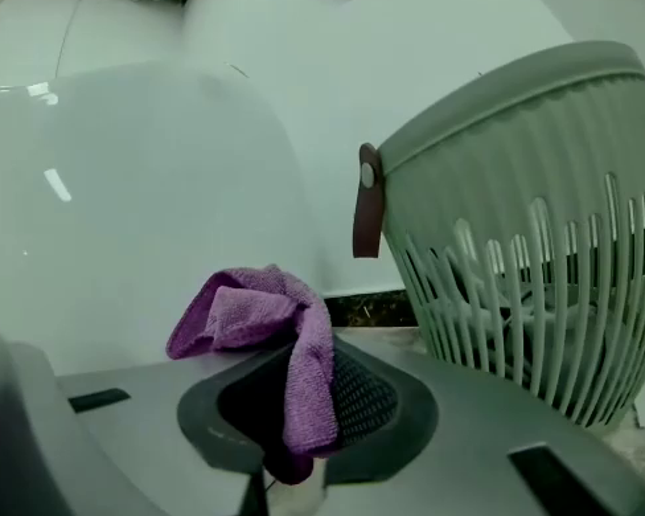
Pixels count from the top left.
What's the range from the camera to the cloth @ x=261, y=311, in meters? 0.108 meters
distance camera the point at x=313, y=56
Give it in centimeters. 40.0 centimeters
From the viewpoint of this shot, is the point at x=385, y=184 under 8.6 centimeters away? no
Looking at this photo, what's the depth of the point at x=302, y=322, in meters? 0.109 meters
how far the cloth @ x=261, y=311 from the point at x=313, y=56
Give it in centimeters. 66.4 centimeters
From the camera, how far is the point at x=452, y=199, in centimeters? 10.2 centimeters
